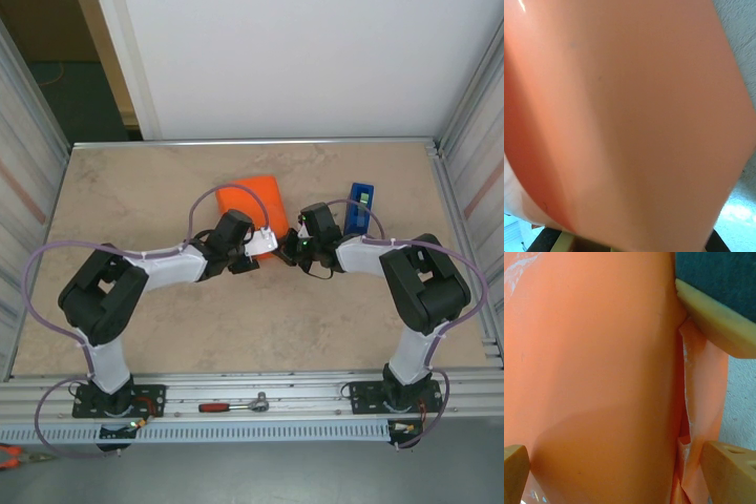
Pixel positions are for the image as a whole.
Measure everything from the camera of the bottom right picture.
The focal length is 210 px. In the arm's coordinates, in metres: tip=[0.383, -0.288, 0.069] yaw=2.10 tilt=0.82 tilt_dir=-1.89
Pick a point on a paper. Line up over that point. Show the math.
Paper: pixel (587, 383)
Spot straight below the gripper: (612, 451)
Error right in the image: about -0.002 m
Error up in the image: about 0.030 m
Image right, in the arm's axes = (cos(yaw), sin(yaw)) = (cos(2.10), sin(2.10)) = (-0.505, 0.863)
Image up, in the arm's axes = (-sin(yaw), cos(yaw)) = (-0.863, -0.505)
Move = error right * image right + error up * image up = -0.002 * (-0.505, 0.863) + 0.030 * (-0.863, -0.505) = (-0.025, -0.017) m
Target = tip + move = (0.383, -0.288) + (-0.025, -0.017) = (0.358, -0.305) m
Length of the move = sqrt((-0.025)^2 + (-0.017)^2) = 0.030 m
Lined up to begin with (within 0.02 m)? 0.030 >= 0.02, so no
